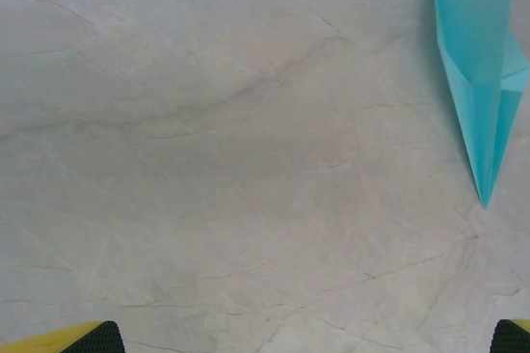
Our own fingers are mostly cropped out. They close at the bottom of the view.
Using the camera on my hand, how far up or down is the paper plane at <487, 80> from where I point?
(A) down: 2.5 cm
(B) up: 2.5 cm
(B)
What is the depth gap between the gripper fingertips and the paper plane at <487, 80>, along the approach direction only?
(A) 23.8 cm
(B) 38.3 cm
(C) 14.7 cm
(D) 61.8 cm
(A)
Would a move to the left bring the gripper in line with the paper plane at <487, 80>?
(A) Yes
(B) No
(B)
